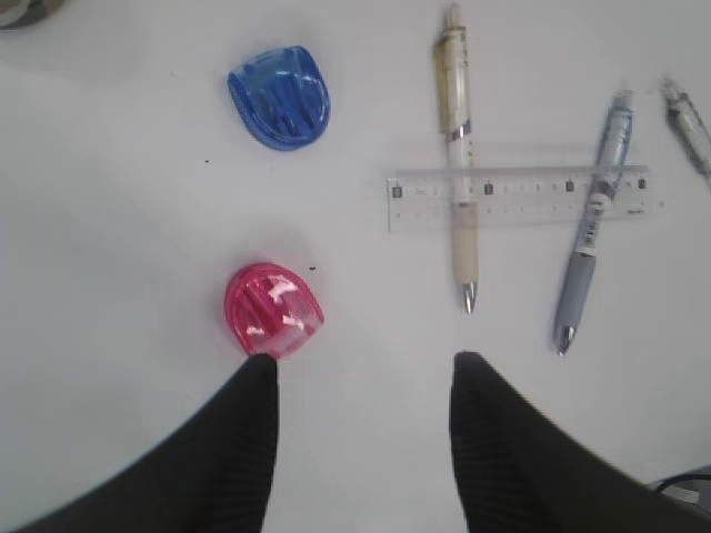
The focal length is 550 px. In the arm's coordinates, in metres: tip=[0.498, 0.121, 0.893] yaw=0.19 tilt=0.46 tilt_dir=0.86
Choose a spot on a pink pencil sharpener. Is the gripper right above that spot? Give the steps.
Pink pencil sharpener: pixel (274, 310)
Where the gripper would land: (263, 302)
Offset right in the picture ~ 0.005 m
Offset up in the picture ~ -0.004 m
Picture right, in the arm's axes = (cos(yaw), sin(yaw)) = (cos(0.19), sin(0.19)) = (0.982, 0.189)
Picture up, in the arm's axes = (-sin(yaw), cos(yaw)) = (-0.189, 0.982)
Move = offset right * picture right + offset up * picture up = 0.005 * (0.982, 0.189) + (-0.004) * (-0.189, 0.982) = (0.006, -0.003) m
Target = tip + move = (0.498, 0.121) + (0.006, -0.003) = (0.504, 0.118) m
Distance to move = sqrt(0.006**2 + (-0.003)**2) = 0.007 m
Lined up (within 0.02 m)? 0.007 < 0.02, so yes
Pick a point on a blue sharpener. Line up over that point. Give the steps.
Blue sharpener: pixel (280, 97)
Where the gripper would land: (263, 302)
Offset right in the picture ~ 0.008 m
Offset up in the picture ~ 0.084 m
Picture right, in the arm's axes = (cos(yaw), sin(yaw)) = (cos(0.19), sin(0.19)) = (0.982, 0.189)
Picture up, in the arm's axes = (-sin(yaw), cos(yaw)) = (-0.189, 0.982)
Move = offset right * picture right + offset up * picture up = 0.008 * (0.982, 0.189) + 0.084 * (-0.189, 0.982) = (-0.008, 0.084) m
Target = tip + move = (0.498, 0.121) + (-0.008, 0.084) = (0.490, 0.205) m
Distance to move = sqrt((-0.008)**2 + 0.084**2) = 0.084 m
Lined up before moving (within 0.02 m)? 0.084 >= 0.02, so no
